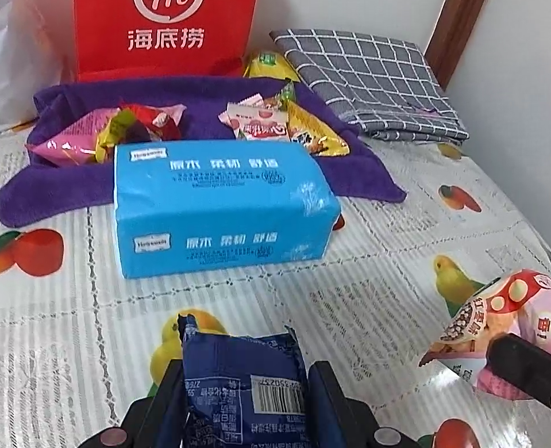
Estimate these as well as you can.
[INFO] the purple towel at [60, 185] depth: 24.9 centimeters
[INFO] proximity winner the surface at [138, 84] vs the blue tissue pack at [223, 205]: The blue tissue pack at [223, 205]
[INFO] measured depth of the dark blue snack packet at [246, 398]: 9.3 centimeters
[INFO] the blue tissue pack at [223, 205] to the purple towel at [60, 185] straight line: 14.6 centimeters
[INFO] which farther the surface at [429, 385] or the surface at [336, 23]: The surface at [336, 23]
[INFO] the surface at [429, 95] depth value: 61.6 centimeters
